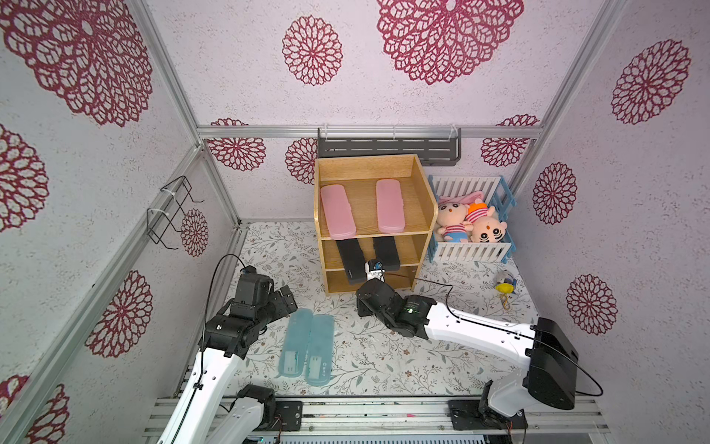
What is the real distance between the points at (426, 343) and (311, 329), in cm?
37.6
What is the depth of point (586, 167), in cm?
80.5
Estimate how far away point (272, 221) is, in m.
1.25
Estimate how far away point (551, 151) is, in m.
0.95
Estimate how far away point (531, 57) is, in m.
0.80
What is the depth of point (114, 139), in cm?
64.3
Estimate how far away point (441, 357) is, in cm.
86.1
